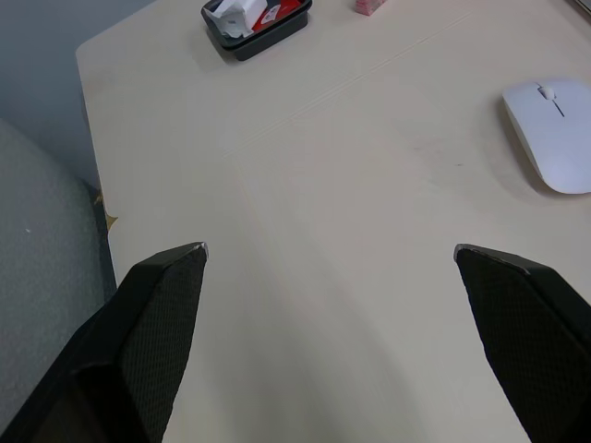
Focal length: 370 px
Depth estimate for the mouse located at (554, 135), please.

265 mm.

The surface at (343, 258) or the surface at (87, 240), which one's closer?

The surface at (343, 258).

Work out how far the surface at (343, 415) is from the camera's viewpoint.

223 mm.

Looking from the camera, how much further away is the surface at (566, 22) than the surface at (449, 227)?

61 mm.

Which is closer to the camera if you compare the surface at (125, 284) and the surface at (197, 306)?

The surface at (125, 284).

